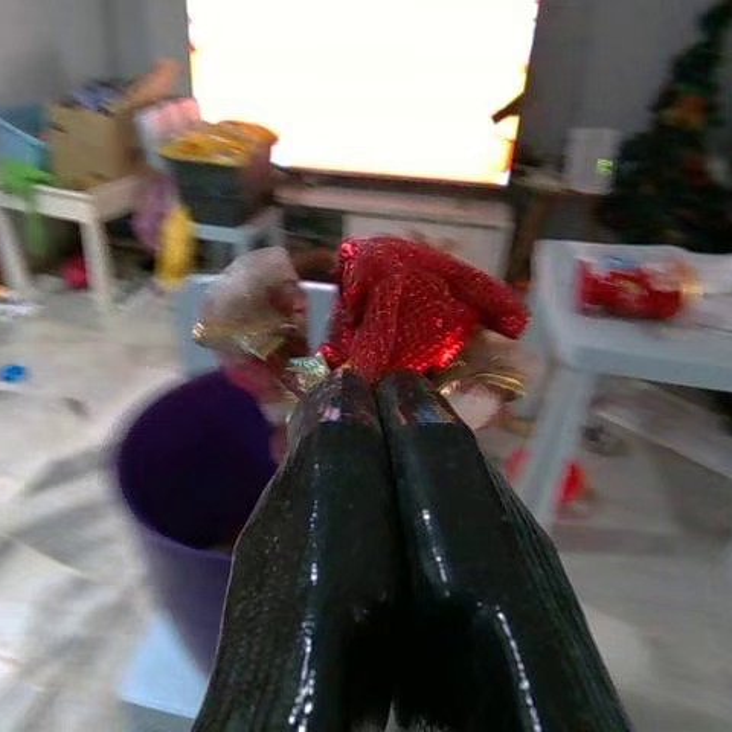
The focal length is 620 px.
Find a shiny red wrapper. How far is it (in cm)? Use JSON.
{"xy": [417, 305], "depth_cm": 11.9}
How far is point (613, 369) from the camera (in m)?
0.96
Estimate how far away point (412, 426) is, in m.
0.07
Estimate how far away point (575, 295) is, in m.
1.05
